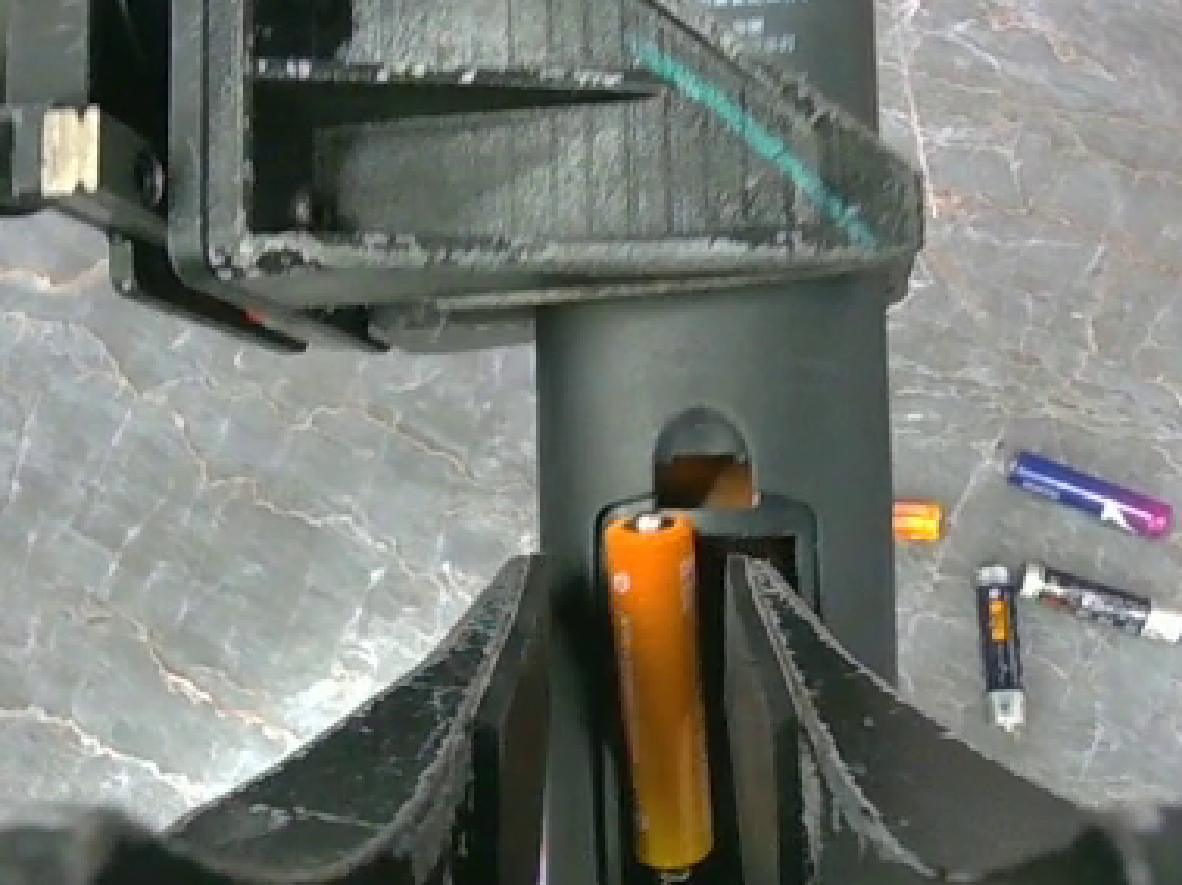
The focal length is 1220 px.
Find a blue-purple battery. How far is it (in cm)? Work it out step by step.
Pixel: (1111, 503)
Endpoints: (1009, 464), (1169, 526)
Span in the image = sqrt((1169 - 1009)^2 + (526 - 464)^2) = 172 px
True span: about 4.5 cm
Distance from the camera = focal length * true span / span in the image = 1220 * 4.5 / 172 = 31.9 cm
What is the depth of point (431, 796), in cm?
8.3
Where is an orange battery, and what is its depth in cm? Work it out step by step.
Pixel: (647, 550)
Endpoints: (647, 515), (672, 869)
Span in the image = sqrt((672 - 647)^2 + (869 - 515)^2) = 355 px
True span: about 4.2 cm
Distance from the camera = focal length * true span / span in the image = 1220 * 4.2 / 355 = 14.4 cm
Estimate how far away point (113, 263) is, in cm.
15.2
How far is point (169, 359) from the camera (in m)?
0.382
